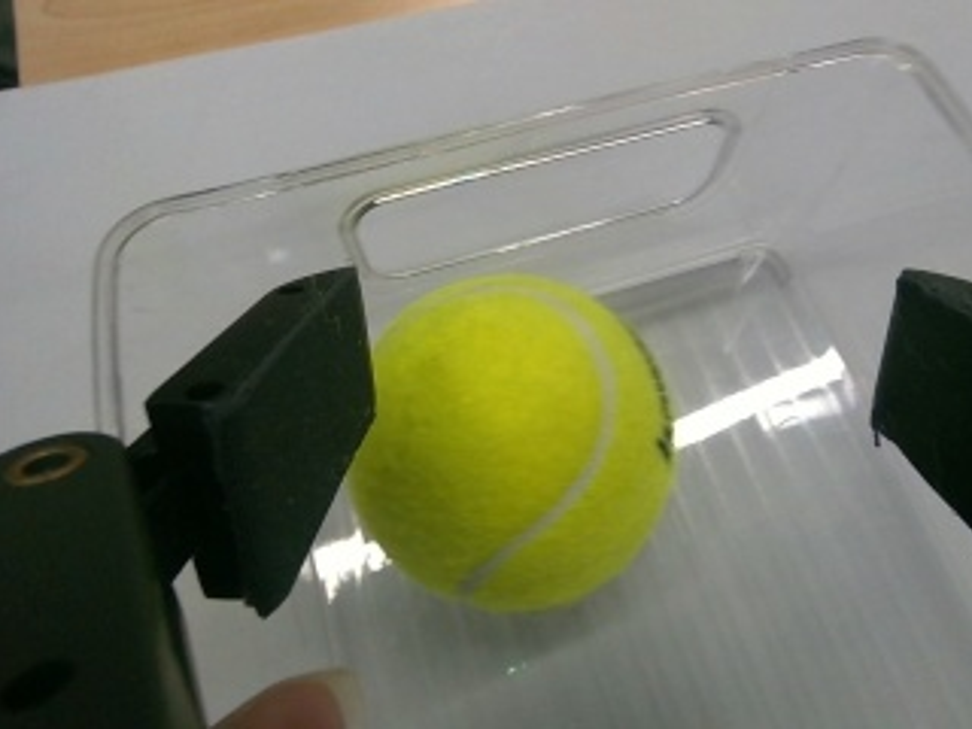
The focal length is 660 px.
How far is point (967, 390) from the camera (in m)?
0.08
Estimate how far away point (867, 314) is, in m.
0.19
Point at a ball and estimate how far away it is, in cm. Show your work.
Location: (508, 441)
Edges: (484, 610), (552, 279)
Apparent size = √((552 - 484)² + (610 - 279)²) = 338 px
True size ≈ 6.1 cm
Distance = focal length × true size / apparent size = 660 × 6.1 / 338 = 11.9 cm
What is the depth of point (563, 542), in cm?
11.1
